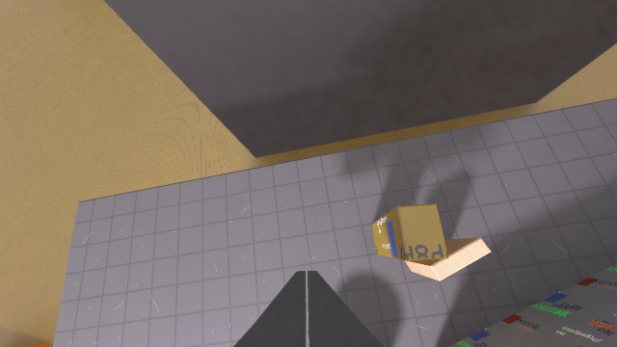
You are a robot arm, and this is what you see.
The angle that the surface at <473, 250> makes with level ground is 1 degree.
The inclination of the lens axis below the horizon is 71 degrees.
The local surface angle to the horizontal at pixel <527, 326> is 90 degrees.
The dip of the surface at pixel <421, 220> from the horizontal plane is 0 degrees.
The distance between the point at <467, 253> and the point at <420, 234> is 2.1 inches.
